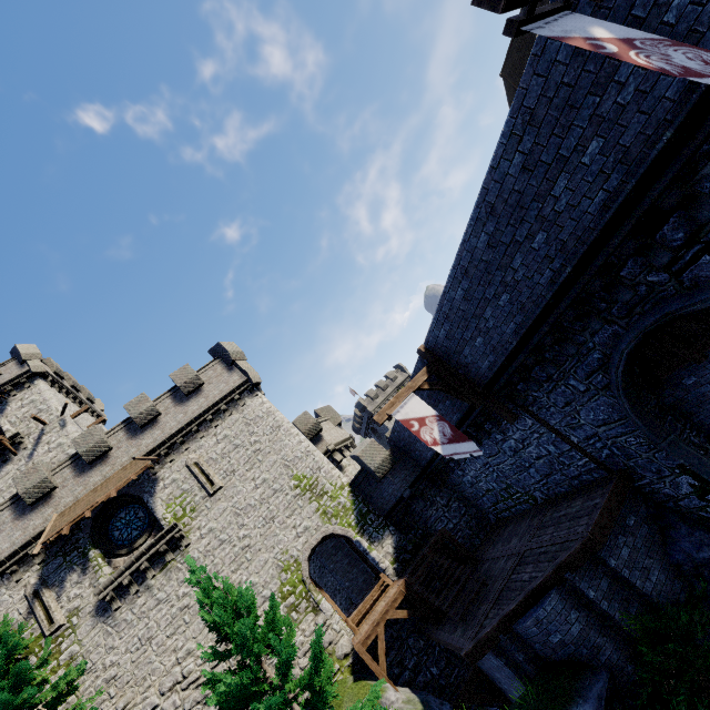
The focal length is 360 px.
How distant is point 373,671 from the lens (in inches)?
602

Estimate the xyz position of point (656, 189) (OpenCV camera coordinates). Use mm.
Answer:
(5001, -2754, 5895)

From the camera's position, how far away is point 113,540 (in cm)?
1884

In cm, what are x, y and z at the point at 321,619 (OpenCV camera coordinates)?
(-158, 1237, 1659)

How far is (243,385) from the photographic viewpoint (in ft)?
75.8

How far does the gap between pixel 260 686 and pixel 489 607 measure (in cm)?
720

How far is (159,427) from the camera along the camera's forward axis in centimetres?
2112

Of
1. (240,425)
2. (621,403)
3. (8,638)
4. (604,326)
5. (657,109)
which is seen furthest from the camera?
(240,425)

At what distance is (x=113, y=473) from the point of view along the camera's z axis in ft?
64.2

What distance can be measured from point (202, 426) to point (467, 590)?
16574 millimetres

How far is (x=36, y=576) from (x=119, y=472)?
5444 mm

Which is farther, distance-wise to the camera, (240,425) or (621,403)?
(240,425)

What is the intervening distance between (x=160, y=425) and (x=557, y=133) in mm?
22801

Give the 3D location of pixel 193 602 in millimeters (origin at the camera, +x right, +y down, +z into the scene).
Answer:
(-7680, 11797, 16891)

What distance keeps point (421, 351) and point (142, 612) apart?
17.7 metres

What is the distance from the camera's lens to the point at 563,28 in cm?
362

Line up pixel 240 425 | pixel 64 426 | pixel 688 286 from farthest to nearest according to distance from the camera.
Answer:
1. pixel 64 426
2. pixel 240 425
3. pixel 688 286

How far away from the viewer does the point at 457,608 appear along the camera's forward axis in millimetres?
14141

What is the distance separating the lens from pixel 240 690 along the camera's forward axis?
8.98 metres

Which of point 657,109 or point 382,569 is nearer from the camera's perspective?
point 657,109

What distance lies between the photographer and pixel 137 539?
18.9 m

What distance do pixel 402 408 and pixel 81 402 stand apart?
35.6 metres

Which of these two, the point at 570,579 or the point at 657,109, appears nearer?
the point at 657,109
